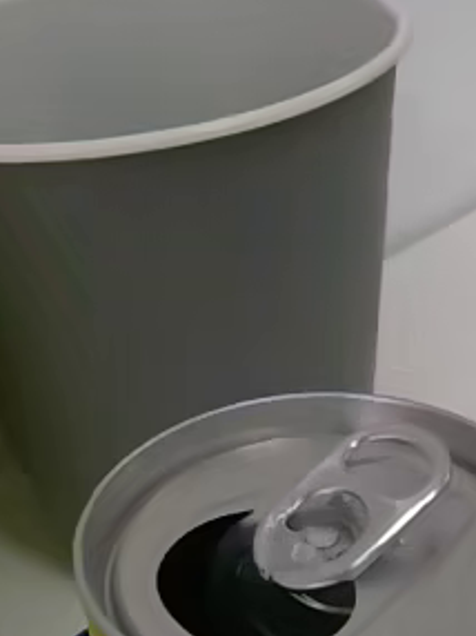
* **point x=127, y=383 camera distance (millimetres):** 305
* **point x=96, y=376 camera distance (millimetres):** 303
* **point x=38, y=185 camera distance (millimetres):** 248
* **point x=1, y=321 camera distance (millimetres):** 299
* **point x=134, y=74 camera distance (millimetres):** 423
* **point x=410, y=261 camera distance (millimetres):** 605
